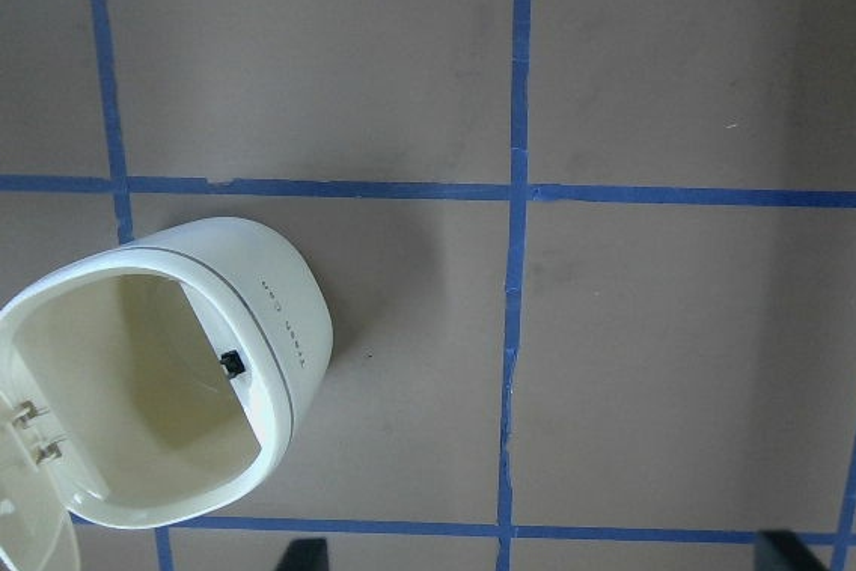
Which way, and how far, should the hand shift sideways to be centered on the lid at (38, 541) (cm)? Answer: 20.0 cm left.
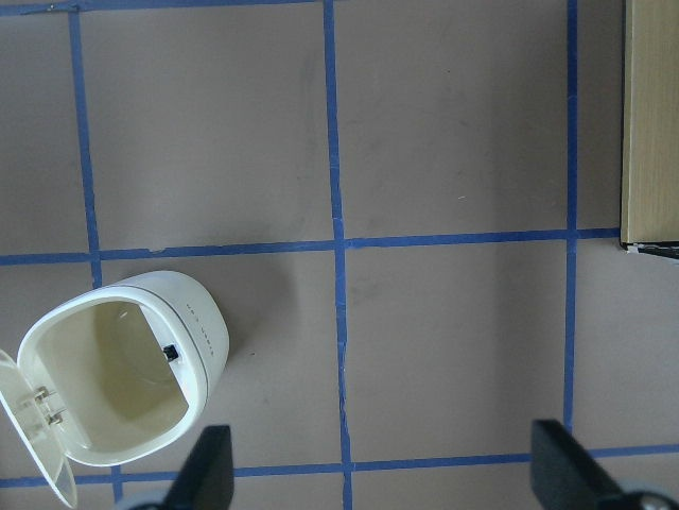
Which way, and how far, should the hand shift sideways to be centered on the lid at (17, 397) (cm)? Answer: 23.5 cm left.
